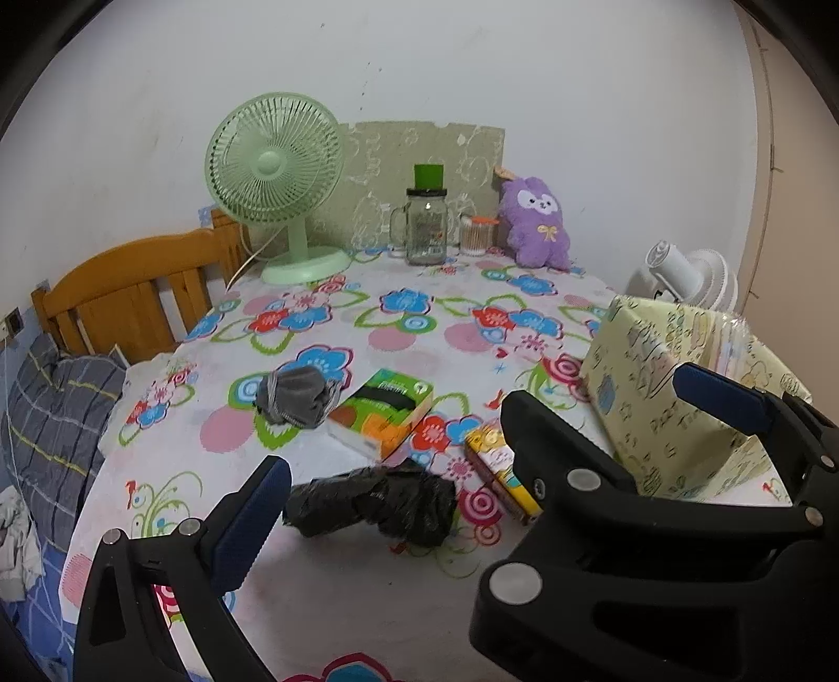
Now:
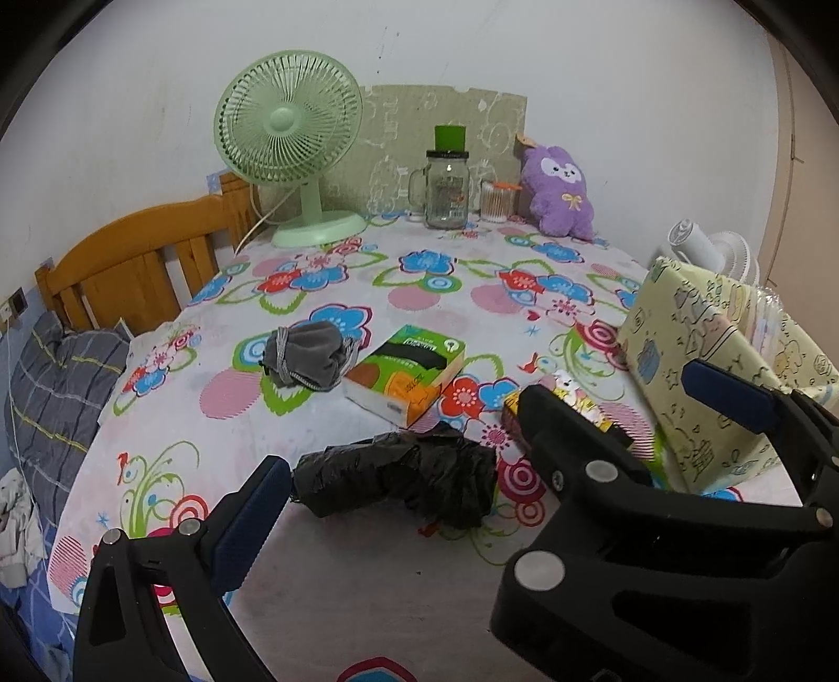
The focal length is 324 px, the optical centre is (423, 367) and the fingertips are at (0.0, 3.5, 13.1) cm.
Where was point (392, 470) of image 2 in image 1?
[364, 499]
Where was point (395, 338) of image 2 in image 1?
[372, 381]
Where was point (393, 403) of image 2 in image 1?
[368, 441]
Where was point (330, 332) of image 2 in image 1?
[314, 377]
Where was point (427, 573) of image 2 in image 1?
[397, 584]
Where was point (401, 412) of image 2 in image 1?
[376, 448]
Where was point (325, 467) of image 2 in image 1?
[310, 496]
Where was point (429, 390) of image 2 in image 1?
[400, 428]
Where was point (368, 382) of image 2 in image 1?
[347, 422]
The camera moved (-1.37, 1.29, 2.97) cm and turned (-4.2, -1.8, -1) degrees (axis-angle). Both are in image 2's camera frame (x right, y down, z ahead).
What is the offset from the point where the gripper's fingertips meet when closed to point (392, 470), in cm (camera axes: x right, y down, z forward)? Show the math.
Match in image 1: (364, 499)
Lens distortion: too large to triangulate
Estimated depth ≈ 13.6 cm
Right of the camera ≈ -1.3 cm
Down from the camera ≈ 4.5 cm
Offset = (right, down, depth) − fingertips = (-1.3, 4.5, 13.6) − (0.0, 3.5, 13.1) = (-1.3, 1.0, 0.5) cm
Would closing now pinch that exact spot? maybe
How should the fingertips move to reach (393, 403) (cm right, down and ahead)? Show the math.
Match in image 1: (368, 441)
Lens distortion: too large to triangulate
Estimated depth ≈ 19.0 cm
Right of the camera = (x − centre x) × depth ÷ focal length = (393 − 423) × 19.0 ÷ 324 = -1.8 cm
Down from the camera = (y − centre y) × depth ÷ focal length = (403 − 367) × 19.0 ÷ 324 = 2.1 cm
Offset = (right, down, depth) − fingertips = (-1.8, 2.1, 19.0) − (0.0, 3.5, 13.1) = (-1.8, -1.4, 5.9) cm
Would closing now pinch that exact spot? no
